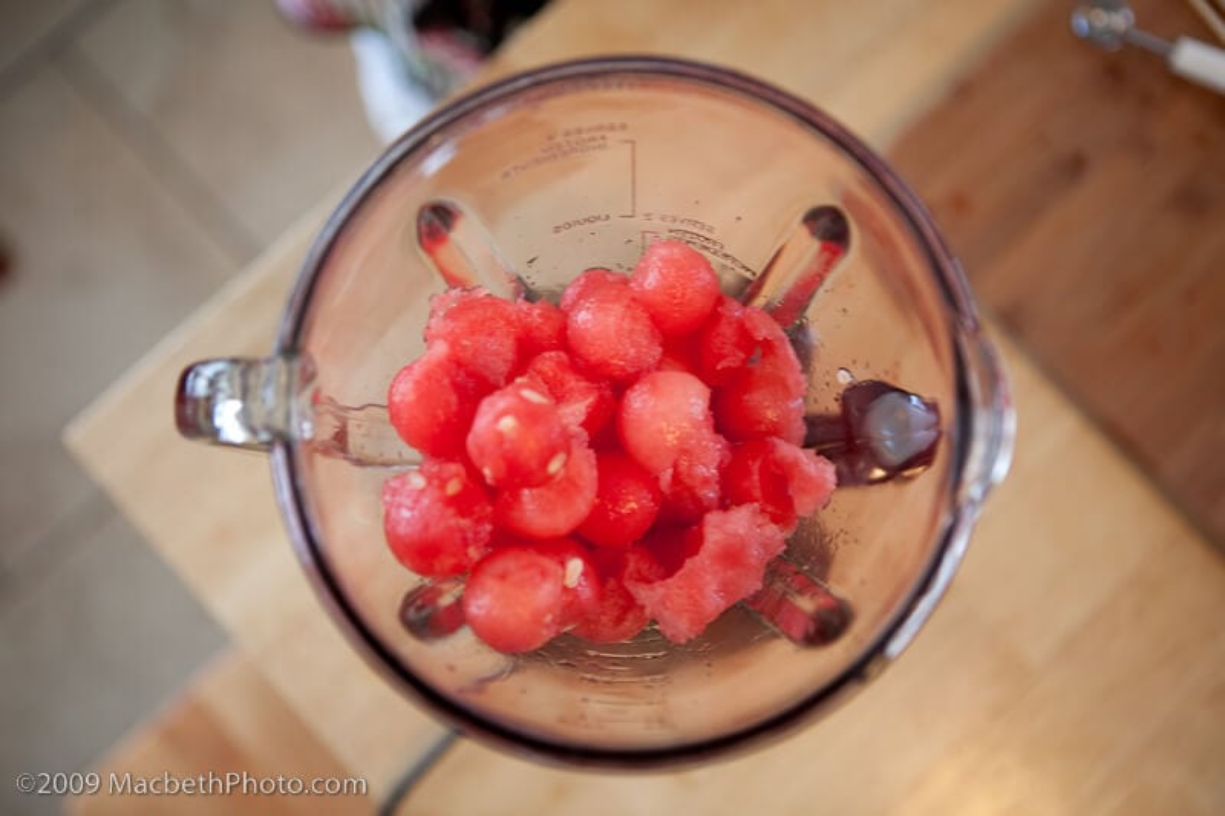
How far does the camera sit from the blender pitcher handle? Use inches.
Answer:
I'd estimate 14.8 inches.
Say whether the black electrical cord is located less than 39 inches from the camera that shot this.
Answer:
yep
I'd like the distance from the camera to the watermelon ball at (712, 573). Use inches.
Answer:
Around 14.6 inches.
